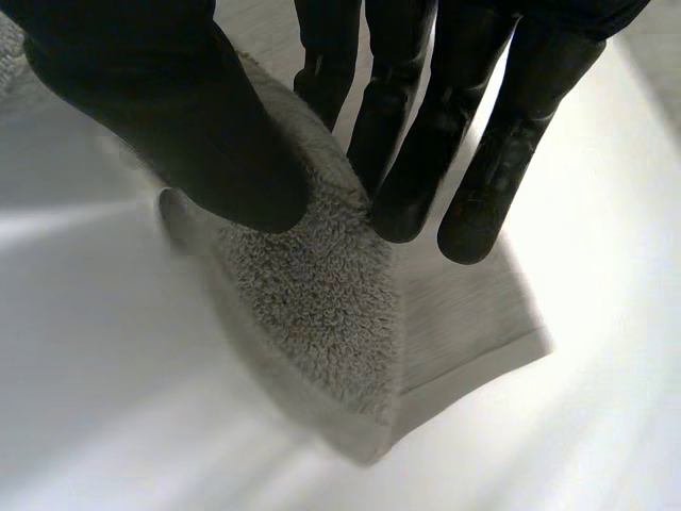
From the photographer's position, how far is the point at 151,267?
0.168 meters

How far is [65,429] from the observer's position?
0.145m

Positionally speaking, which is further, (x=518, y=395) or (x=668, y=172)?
(x=668, y=172)

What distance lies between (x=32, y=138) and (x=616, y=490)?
376 millimetres

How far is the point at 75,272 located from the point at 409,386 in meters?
0.161

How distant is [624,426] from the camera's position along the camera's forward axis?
29.1cm

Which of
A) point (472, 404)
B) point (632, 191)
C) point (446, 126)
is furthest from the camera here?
point (632, 191)

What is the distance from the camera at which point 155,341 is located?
0.536 ft

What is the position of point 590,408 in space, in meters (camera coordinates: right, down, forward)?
(0.170, 0.105, 0.278)

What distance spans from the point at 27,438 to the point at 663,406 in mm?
404

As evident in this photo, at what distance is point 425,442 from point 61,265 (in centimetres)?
18.2

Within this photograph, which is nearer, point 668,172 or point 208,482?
point 208,482

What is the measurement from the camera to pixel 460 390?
0.232 meters

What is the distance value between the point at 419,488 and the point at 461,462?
0.029m

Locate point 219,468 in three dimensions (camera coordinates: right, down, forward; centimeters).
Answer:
(-4.6, 8.6, 16.5)

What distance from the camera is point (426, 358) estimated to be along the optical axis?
0.748 feet

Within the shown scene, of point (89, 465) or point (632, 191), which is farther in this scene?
point (632, 191)

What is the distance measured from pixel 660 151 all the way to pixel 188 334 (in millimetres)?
529

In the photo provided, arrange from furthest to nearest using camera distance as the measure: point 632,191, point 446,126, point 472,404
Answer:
point 632,191 > point 472,404 > point 446,126

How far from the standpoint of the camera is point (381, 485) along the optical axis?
19.4cm

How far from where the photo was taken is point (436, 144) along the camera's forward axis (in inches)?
5.02

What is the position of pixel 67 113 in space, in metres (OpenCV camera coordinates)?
(-0.107, -0.055, 0.164)

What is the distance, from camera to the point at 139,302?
0.164 m
